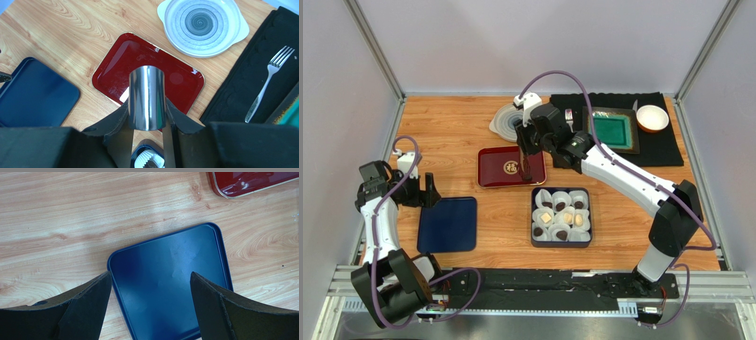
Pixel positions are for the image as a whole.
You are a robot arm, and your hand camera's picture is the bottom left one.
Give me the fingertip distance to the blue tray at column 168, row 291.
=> Approximately 11.1 cm.
